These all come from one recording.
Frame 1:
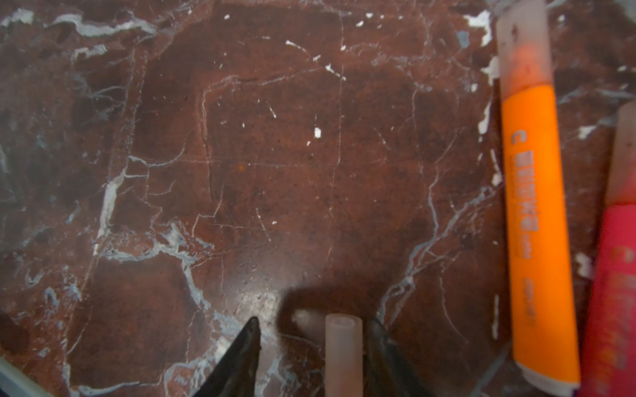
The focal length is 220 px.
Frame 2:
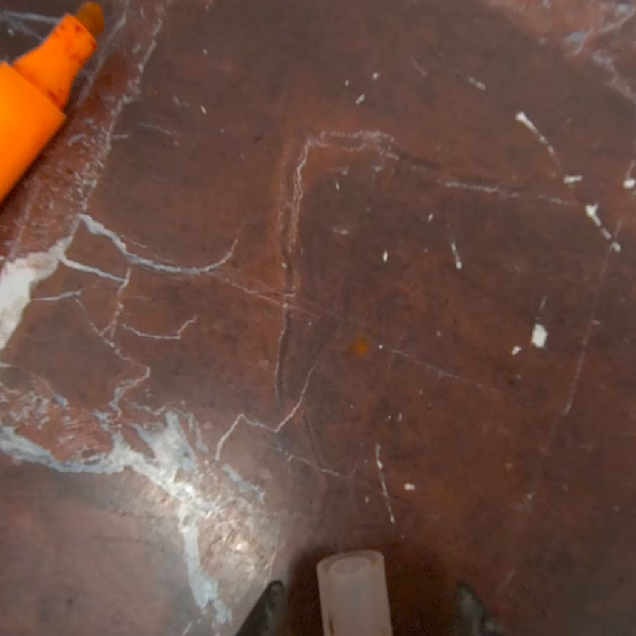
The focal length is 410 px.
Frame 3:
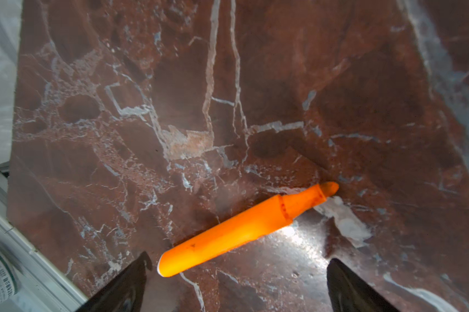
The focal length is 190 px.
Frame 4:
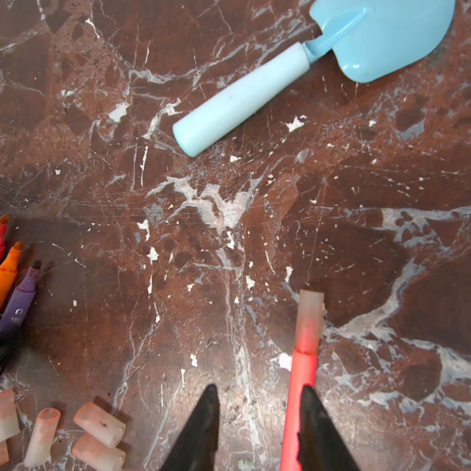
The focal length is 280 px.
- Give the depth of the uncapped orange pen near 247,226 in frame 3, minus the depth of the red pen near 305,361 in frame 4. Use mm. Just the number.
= -69
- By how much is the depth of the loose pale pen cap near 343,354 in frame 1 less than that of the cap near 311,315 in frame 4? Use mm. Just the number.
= 80
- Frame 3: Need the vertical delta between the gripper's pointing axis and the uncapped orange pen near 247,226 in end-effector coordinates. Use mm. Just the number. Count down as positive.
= -15
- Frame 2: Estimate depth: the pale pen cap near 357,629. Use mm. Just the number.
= 93
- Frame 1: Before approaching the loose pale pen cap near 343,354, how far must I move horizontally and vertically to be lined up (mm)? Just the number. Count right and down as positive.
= 15, 6
